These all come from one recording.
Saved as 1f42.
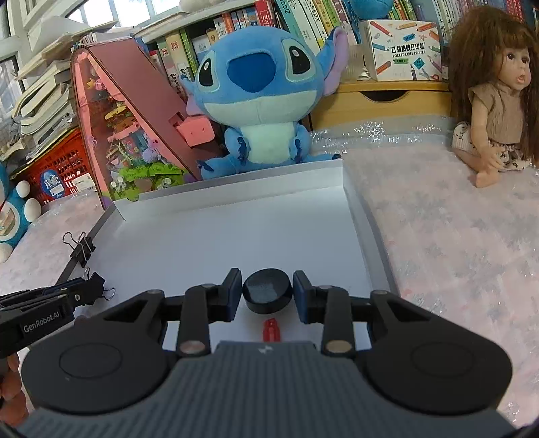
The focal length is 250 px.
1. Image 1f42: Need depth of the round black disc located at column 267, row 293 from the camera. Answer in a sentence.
Its depth is about 142mm.
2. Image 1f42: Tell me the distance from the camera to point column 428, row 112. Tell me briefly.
Around 301mm.
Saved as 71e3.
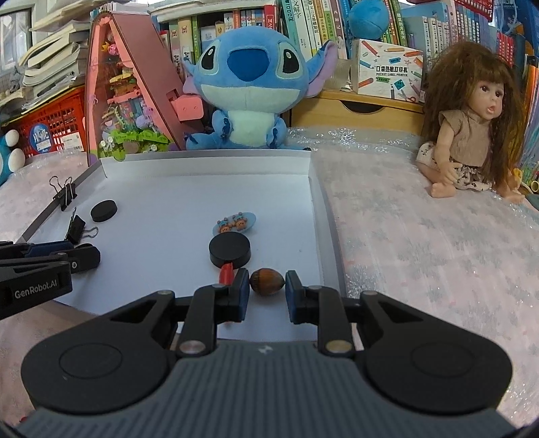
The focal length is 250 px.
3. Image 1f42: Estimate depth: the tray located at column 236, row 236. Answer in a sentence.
It's about 239mm away.
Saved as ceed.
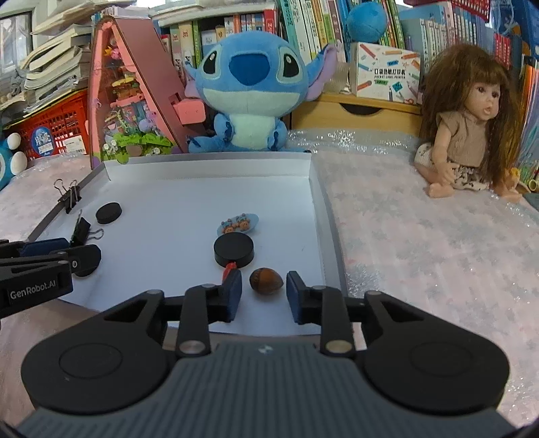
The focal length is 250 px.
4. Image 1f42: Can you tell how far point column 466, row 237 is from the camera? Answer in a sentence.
I'd estimate 172mm.
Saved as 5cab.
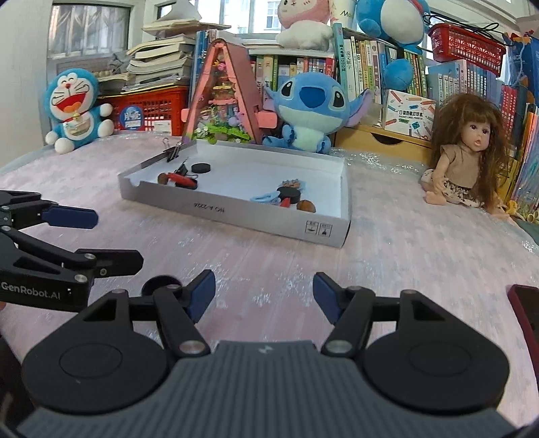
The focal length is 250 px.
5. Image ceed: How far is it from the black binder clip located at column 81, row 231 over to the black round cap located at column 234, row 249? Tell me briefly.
177mm
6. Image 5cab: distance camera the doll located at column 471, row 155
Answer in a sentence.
I'd say 362mm.
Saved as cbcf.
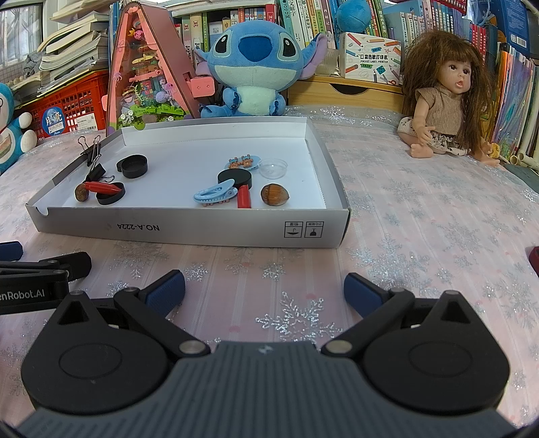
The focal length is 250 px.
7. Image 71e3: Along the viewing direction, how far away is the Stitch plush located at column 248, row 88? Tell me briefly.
Estimated at 262mm.
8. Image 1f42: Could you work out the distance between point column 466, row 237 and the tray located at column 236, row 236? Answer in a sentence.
The distance is about 219mm.
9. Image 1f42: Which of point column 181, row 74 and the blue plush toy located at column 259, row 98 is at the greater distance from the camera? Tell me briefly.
Point column 181, row 74.
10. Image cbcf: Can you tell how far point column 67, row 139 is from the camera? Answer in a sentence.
Point column 67, row 139 sits about 423mm away.
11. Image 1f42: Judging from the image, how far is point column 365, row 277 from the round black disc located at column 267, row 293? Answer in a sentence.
That's roughly 80mm.
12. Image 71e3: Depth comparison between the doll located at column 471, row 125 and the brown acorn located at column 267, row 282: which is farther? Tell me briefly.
the doll
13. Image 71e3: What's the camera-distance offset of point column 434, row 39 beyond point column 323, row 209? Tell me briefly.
61mm, approximately.
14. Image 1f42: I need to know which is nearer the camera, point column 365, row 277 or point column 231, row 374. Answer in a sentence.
Point column 231, row 374 is the nearer one.
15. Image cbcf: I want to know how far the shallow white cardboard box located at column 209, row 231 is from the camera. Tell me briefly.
171mm.
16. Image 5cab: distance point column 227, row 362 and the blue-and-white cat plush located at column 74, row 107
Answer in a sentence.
My estimate is 768mm.
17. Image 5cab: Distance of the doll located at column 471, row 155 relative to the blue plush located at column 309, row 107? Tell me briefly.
Best guess: 341mm.
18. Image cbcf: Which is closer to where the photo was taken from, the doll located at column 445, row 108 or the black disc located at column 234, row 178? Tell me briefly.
The black disc.
